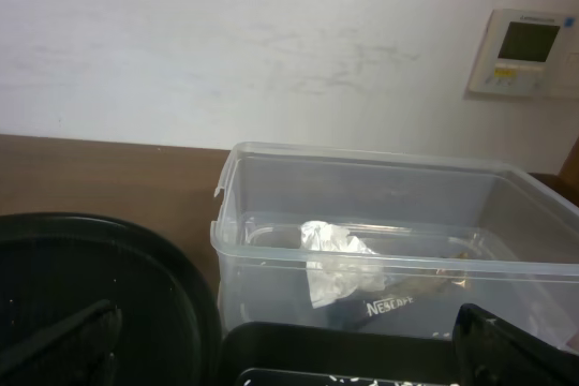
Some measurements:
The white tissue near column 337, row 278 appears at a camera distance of 241 millimeters.
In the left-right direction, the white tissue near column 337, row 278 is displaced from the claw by 35 millimeters to the right.
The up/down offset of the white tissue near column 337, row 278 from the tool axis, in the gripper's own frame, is 83 millimeters down.
